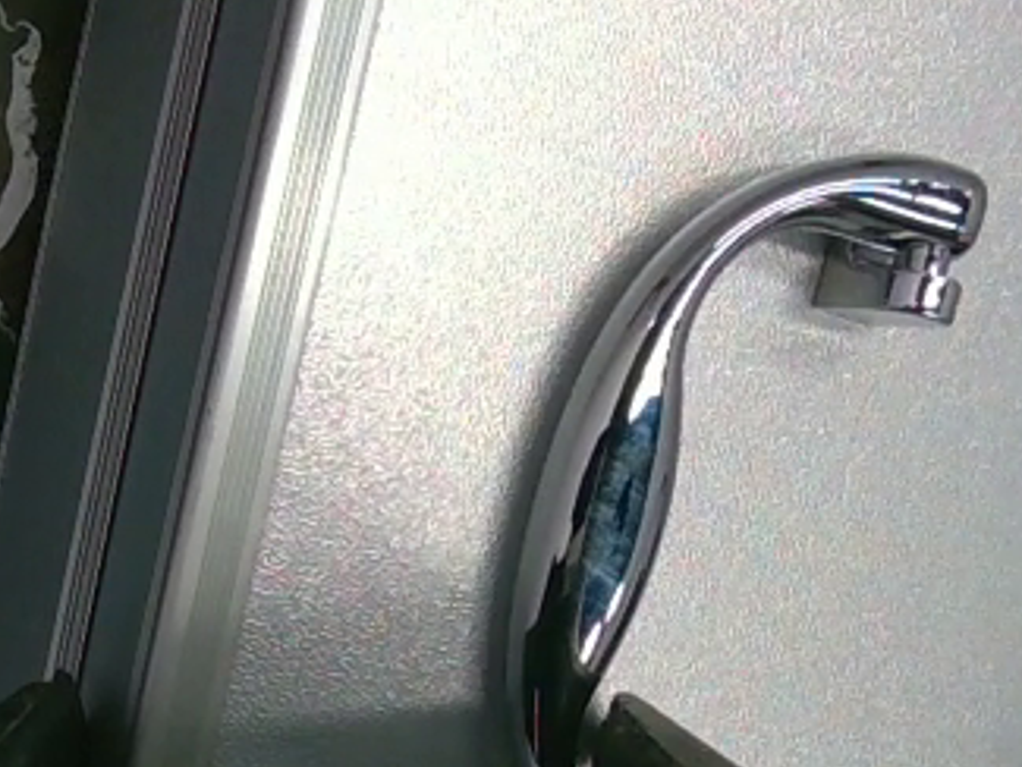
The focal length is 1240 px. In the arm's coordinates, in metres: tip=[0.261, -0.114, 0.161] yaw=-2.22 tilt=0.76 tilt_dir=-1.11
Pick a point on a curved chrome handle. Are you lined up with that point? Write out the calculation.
Curved chrome handle: at (897, 218)
Going straight down, the gripper lands at: (332, 715)
Offset right in the picture ~ 0.061 m
Offset up in the picture ~ 0.058 m
Picture right, in the arm's axes = (cos(yaw), sin(yaw)) = (cos(-2.22), sin(-2.22)) = (-0.605, -0.797)
Picture up, in the arm's axes = (-sin(yaw), cos(yaw)) = (0.797, -0.605)
Move = offset right * picture right + offset up * picture up = 0.061 * (-0.605, -0.797) + 0.058 * (0.797, -0.605) = (0.009, -0.084) m
Target = tip + move = (0.261, -0.114) + (0.009, -0.084) = (0.270, -0.198) m
Distance to move = sqrt(0.009**2 + (-0.084)**2) = 0.084 m
Lined up (within 0.02 m)? 0.084 >= 0.02, so no
